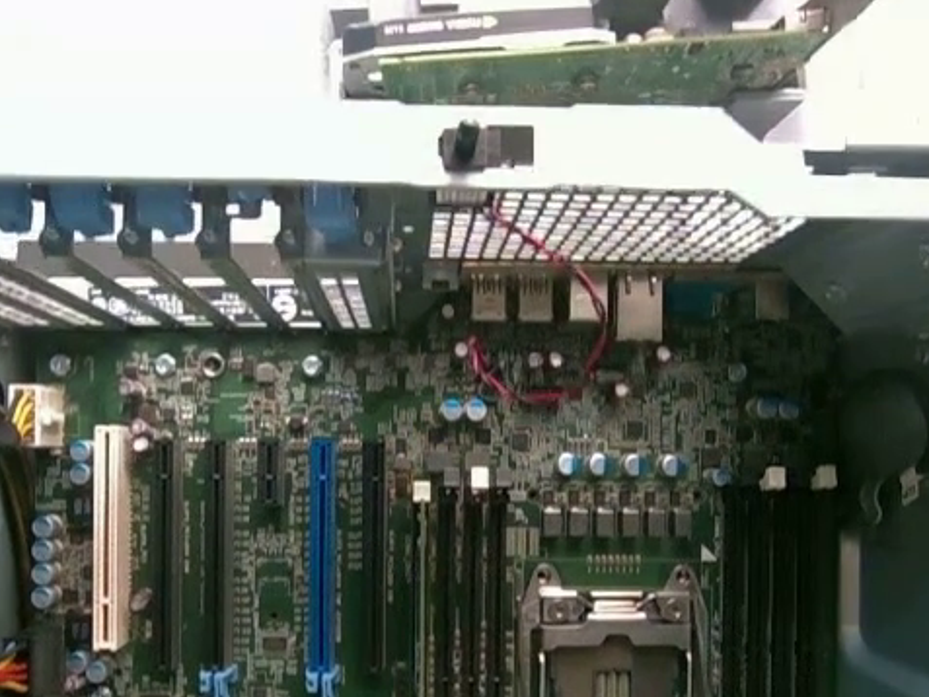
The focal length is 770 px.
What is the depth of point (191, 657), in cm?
30.8
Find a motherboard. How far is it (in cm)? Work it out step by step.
Position in the image: (335, 551)
Edge pixels: (61, 611), (723, 539)
Apparent size = √((723 − 61)² + (611 − 539)²) = 666 px
True size ≈ 27.0 cm
Depth = focal length × true size ÷ apparent size = 770 × 27.0 ÷ 666 = 31.2 cm
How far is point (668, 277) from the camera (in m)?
0.288
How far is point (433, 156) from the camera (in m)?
0.159
